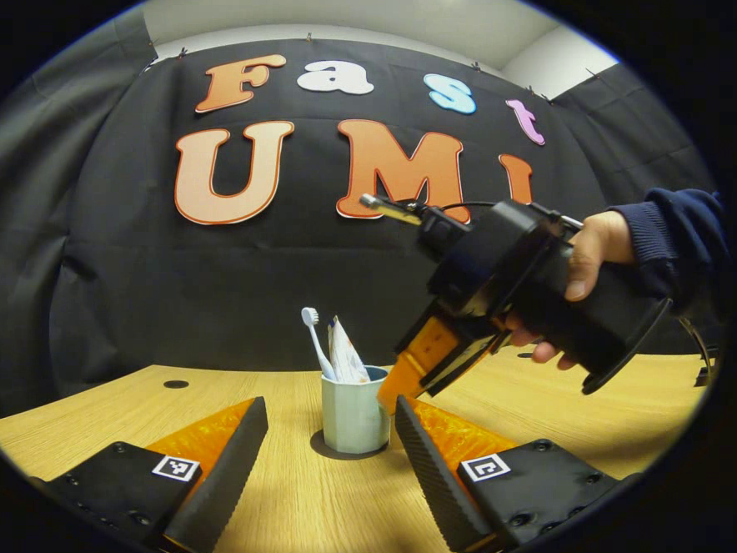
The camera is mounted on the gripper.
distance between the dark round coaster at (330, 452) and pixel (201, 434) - 11in
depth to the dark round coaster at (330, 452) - 11in
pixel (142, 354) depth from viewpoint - 20in
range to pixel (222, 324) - 23in
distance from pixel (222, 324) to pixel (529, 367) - 33in
